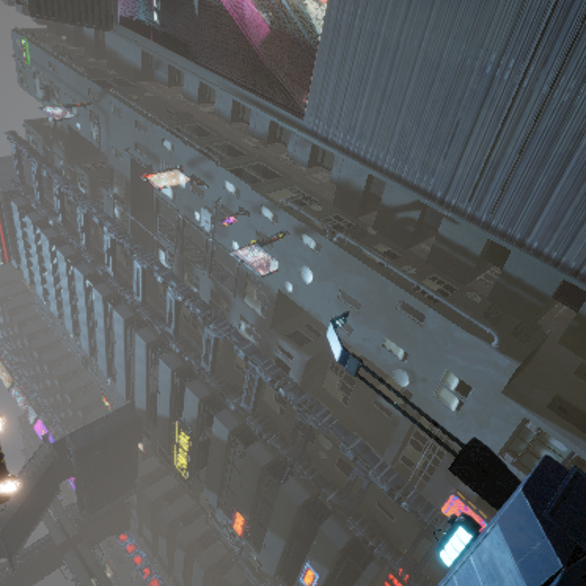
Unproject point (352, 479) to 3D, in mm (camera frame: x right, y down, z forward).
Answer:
(2948, 9301, 25105)

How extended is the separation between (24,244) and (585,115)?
47.4 metres

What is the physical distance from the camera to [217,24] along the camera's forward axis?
116 feet

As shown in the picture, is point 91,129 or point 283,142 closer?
point 283,142

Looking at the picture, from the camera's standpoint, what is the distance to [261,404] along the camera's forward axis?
32269 millimetres

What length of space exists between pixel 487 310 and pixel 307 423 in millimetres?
10926

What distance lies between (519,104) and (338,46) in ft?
22.4

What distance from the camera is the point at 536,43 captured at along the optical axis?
13.5 m

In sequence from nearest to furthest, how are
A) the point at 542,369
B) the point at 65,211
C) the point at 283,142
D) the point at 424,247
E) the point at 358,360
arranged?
the point at 358,360, the point at 542,369, the point at 283,142, the point at 424,247, the point at 65,211

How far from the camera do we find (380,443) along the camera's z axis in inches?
1094

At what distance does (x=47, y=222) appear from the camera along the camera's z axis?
44312 millimetres

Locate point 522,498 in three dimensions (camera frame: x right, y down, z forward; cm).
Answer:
(303, 272, 670)

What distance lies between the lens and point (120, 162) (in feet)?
115

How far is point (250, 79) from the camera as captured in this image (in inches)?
971

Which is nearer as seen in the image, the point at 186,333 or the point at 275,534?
the point at 275,534

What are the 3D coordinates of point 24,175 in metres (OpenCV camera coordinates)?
(-26.45, -11.59, 49.12)

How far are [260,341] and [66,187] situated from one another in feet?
69.0

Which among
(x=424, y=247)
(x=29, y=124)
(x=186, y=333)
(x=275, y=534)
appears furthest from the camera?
(x=29, y=124)

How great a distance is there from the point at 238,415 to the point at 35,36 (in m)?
34.1

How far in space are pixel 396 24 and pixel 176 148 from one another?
16.9 m

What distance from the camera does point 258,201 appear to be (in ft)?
85.1

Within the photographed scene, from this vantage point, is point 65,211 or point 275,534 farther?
point 65,211

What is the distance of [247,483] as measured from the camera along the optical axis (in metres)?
30.8
